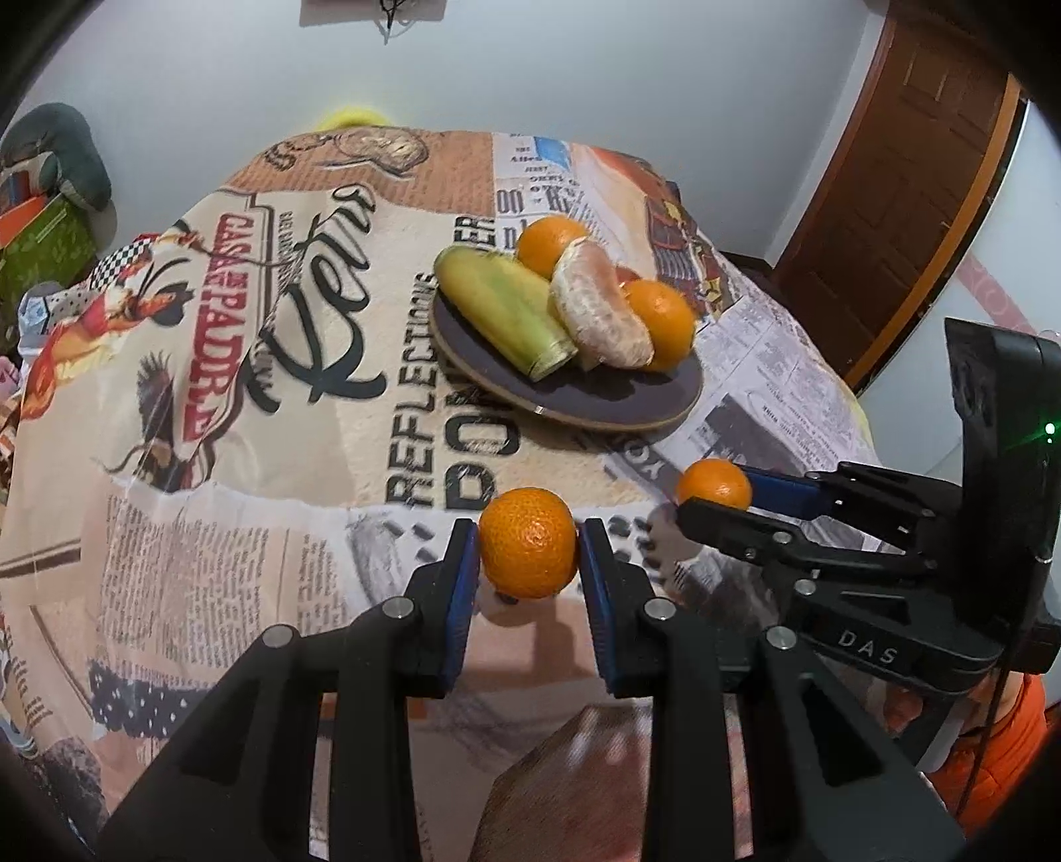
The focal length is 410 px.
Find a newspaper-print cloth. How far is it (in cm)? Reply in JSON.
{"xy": [249, 438], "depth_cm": 17.4}
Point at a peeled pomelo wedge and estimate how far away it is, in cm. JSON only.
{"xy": [598, 318], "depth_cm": 21.4}
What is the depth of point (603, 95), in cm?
102.3
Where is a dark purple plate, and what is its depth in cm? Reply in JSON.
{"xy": [602, 399], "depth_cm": 24.9}
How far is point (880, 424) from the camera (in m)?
0.992
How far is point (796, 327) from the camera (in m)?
0.400
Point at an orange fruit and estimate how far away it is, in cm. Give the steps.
Position in the image: (524, 528)
Edges: (527, 488), (527, 598)
Size in the image = 598 - 488 = 110 px
Physical size ≈ 3.4 cm
Distance = focal length * physical size / size in the image = 410 * 3.4 / 110 = 12.7 cm
